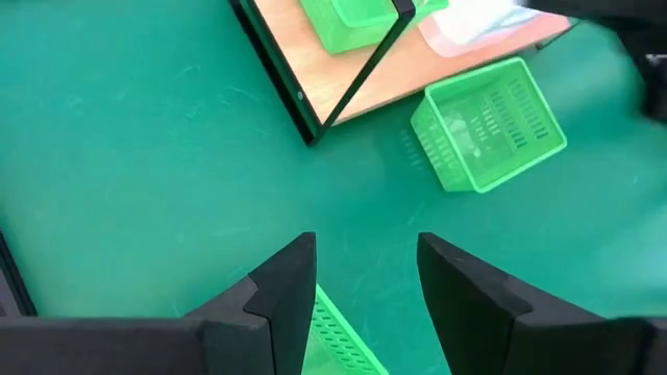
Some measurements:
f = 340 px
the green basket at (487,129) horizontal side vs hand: Right.
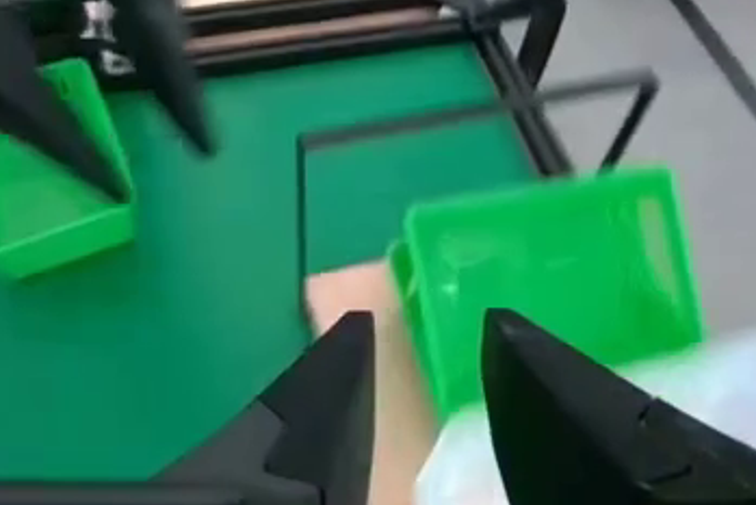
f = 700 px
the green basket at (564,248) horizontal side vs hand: Right.
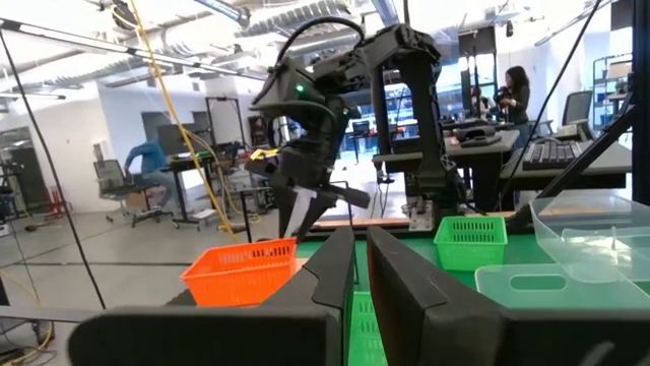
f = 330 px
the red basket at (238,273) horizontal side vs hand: Left.
